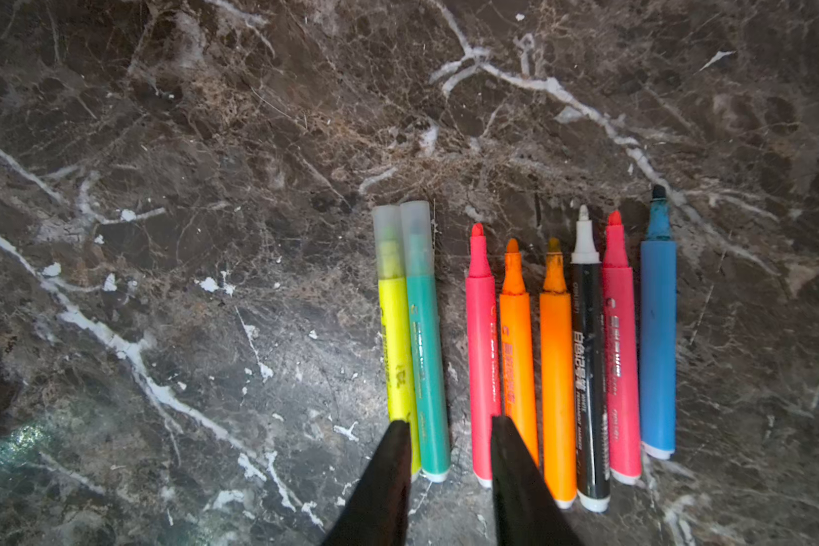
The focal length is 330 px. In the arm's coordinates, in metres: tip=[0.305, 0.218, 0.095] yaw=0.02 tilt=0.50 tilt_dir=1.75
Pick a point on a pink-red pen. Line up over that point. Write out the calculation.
Pink-red pen: at (479, 289)
Where the gripper would land: (464, 354)
Error right in the picture ≈ 0.008 m
Error up in the picture ≈ 0.034 m
Picture right, in the arm's axes = (cos(yaw), sin(yaw)) = (cos(0.02), sin(0.02)) = (1.000, 0.020)
Picture up, in the arm's axes = (-sin(yaw), cos(yaw)) = (-0.020, 1.000)
Move = error right · picture right + error up · picture up = 0.008 · (1.000, 0.020) + 0.034 · (-0.020, 1.000) = (0.007, 0.034) m
New position = tip + move = (0.305, 0.218) + (0.007, 0.034) = (0.312, 0.252) m
Distance to move = √(0.007² + 0.034²) = 0.035 m
Lined up to begin with (within 0.02 m)? 0.035 ≥ 0.02, so no
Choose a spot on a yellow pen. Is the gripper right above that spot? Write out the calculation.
Yellow pen: at (387, 217)
Where the gripper would land: (464, 354)
Error right in the picture ≈ -0.040 m
Error up in the picture ≈ 0.067 m
Picture right, in the arm's axes = (cos(yaw), sin(yaw)) = (cos(0.02), sin(0.02)) = (1.000, 0.020)
Picture up, in the arm's axes = (-sin(yaw), cos(yaw)) = (-0.020, 1.000)
Move = error right · picture right + error up · picture up = -0.040 · (1.000, 0.020) + 0.067 · (-0.020, 1.000) = (-0.041, 0.066) m
New position = tip + move = (0.305, 0.218) + (-0.041, 0.066) = (0.264, 0.284) m
Distance to move = √((-0.041)² + 0.066²) = 0.078 m
Lined up (within 0.02 m)? 0.078 ≥ 0.02, so no
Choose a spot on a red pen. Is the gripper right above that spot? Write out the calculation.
Red pen: at (617, 273)
Where the gripper would land: (464, 354)
Error right in the picture ≈ 0.074 m
Error up in the picture ≈ 0.043 m
Picture right, in the arm's axes = (cos(yaw), sin(yaw)) = (cos(0.02), sin(0.02)) = (1.000, 0.020)
Picture up, in the arm's axes = (-sin(yaw), cos(yaw)) = (-0.020, 1.000)
Move = error right · picture right + error up · picture up = 0.074 · (1.000, 0.020) + 0.043 · (-0.020, 1.000) = (0.073, 0.044) m
New position = tip + move = (0.305, 0.218) + (0.073, 0.044) = (0.378, 0.262) m
Distance to move = √(0.073² + 0.044²) = 0.085 m
Lined up (within 0.02 m)? 0.085 ≥ 0.02, so no
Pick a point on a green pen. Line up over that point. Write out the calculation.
Green pen: at (417, 215)
Where the gripper would land: (464, 354)
Error right in the picture ≈ -0.024 m
Error up in the picture ≈ 0.067 m
Picture right, in the arm's axes = (cos(yaw), sin(yaw)) = (cos(0.02), sin(0.02)) = (1.000, 0.020)
Picture up, in the arm's axes = (-sin(yaw), cos(yaw)) = (-0.020, 1.000)
Move = error right · picture right + error up · picture up = -0.024 · (1.000, 0.020) + 0.067 · (-0.020, 1.000) = (-0.025, 0.067) m
New position = tip + move = (0.305, 0.218) + (-0.025, 0.067) = (0.280, 0.285) m
Distance to move = √((-0.025)² + 0.067²) = 0.072 m
Lined up to begin with (within 0.02 m)? 0.072 ≥ 0.02, so no
